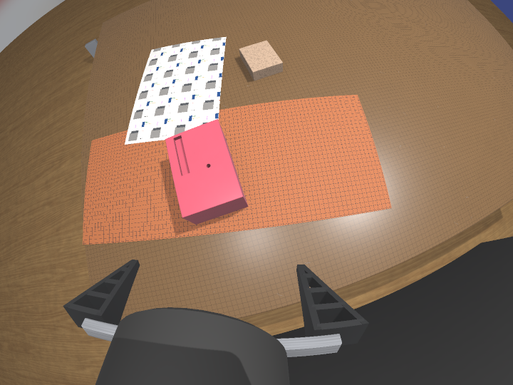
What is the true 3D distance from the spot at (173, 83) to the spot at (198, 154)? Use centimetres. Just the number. 25
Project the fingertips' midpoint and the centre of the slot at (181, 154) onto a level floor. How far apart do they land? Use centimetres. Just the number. 20
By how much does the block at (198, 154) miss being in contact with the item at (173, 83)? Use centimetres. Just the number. 1
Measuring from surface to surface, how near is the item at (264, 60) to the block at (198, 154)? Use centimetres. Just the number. 15
